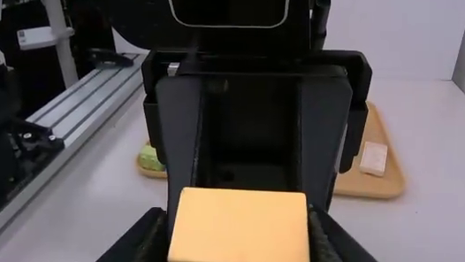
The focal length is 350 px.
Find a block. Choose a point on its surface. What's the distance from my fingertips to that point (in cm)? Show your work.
Where the fingertips would meet: at (235, 225), depth ≈ 9.5 cm
Block: at (240, 252), depth ≈ 7.6 cm
Forward = object depth − fingertip depth = 7.6 − 9.5 = -1.9 cm
Right of the fingertips ≈ 0.1 cm
Down from the fingertips ≈ -0.1 cm
Distance = √(forward² + right² + down²) = √((-1.9)² + 0.1² + (-0.1)²) = 1.9 cm
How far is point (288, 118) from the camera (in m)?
0.14
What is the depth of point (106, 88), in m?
0.69
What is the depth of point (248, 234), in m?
0.08
